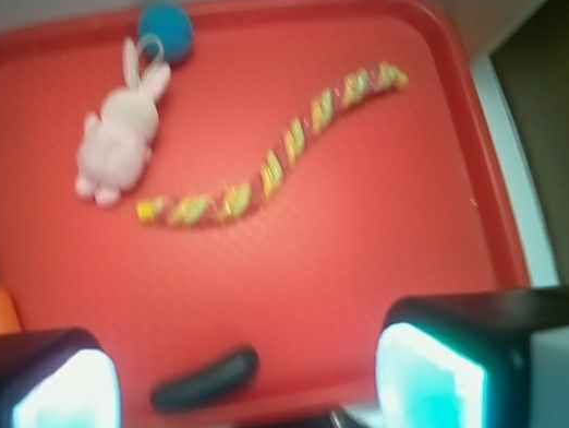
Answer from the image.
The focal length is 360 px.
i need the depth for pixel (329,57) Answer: Roughly 29.2cm.
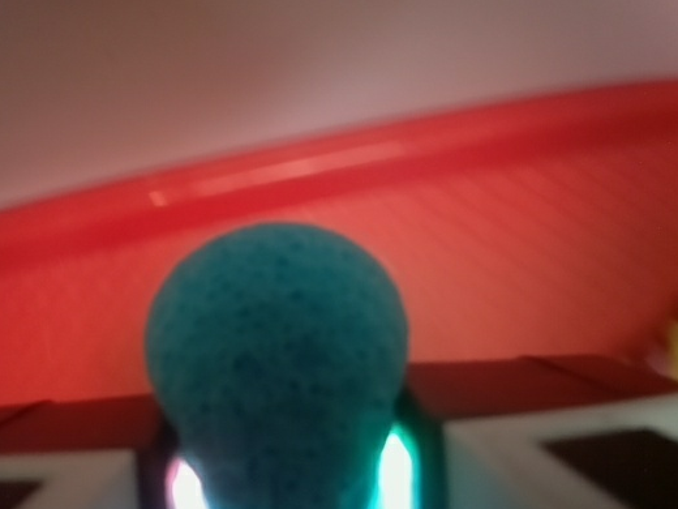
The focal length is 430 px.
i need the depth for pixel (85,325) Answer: Roughly 13.5cm.
